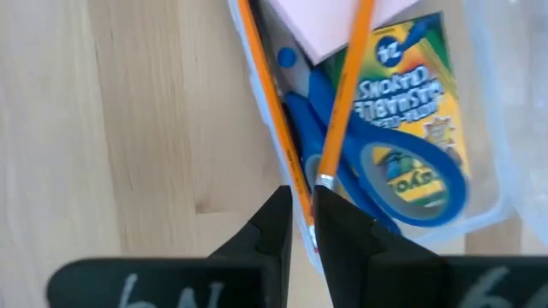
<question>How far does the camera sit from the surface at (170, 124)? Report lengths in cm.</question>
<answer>15.9 centimeters</answer>
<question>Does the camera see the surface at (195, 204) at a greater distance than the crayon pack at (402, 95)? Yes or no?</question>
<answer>yes</answer>
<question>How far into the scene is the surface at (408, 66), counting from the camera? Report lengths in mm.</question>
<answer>140 millimeters</answer>
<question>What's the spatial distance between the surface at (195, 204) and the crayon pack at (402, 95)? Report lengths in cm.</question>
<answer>13.0 centimeters</answer>
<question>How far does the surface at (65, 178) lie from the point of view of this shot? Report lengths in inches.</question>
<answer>6.1 inches</answer>
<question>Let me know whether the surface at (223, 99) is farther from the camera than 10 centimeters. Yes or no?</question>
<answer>yes</answer>
